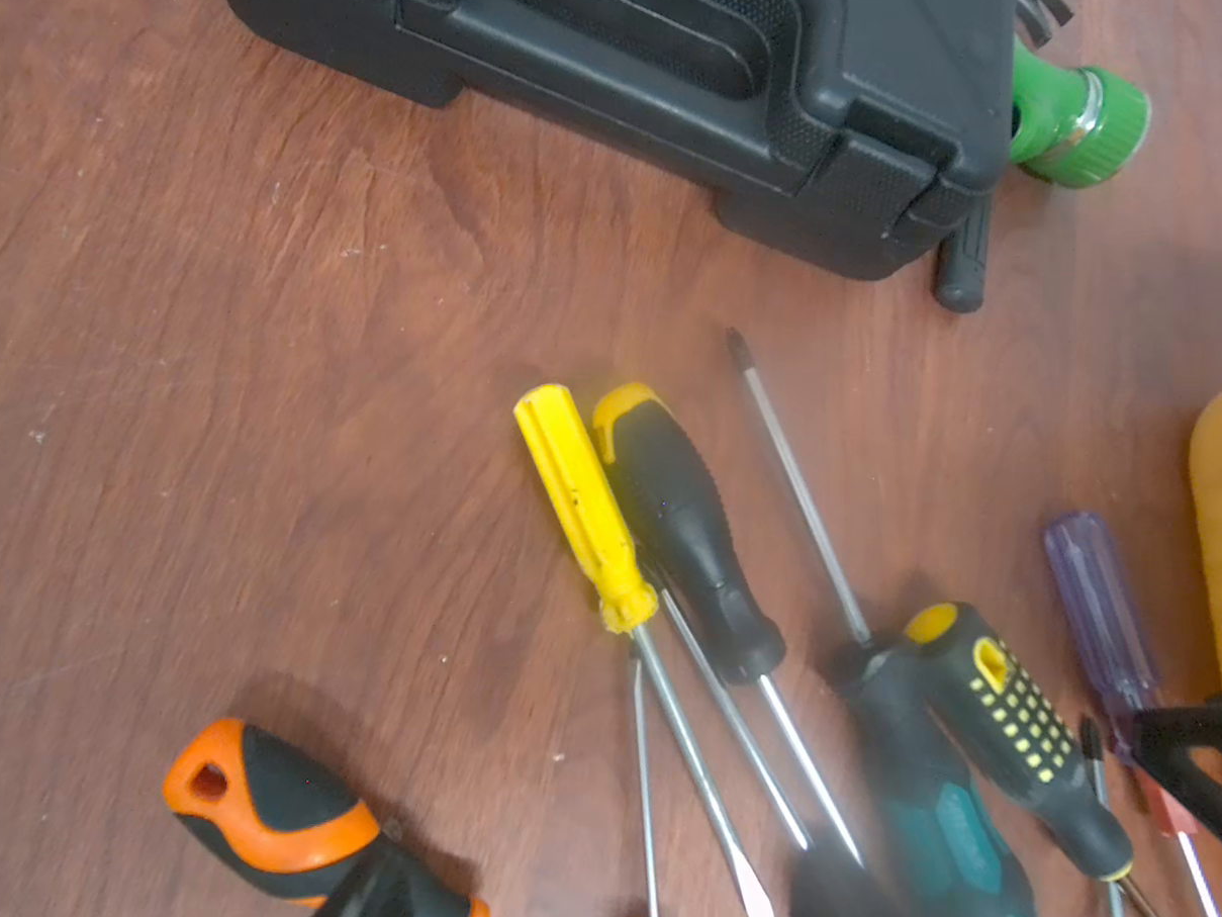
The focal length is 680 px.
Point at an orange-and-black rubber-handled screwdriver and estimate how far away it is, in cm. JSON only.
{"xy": [270, 811], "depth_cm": 14.7}
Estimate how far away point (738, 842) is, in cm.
19.8
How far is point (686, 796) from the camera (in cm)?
20.0
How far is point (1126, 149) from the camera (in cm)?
26.5
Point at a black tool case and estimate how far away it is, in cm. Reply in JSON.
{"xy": [748, 15], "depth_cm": 20.6}
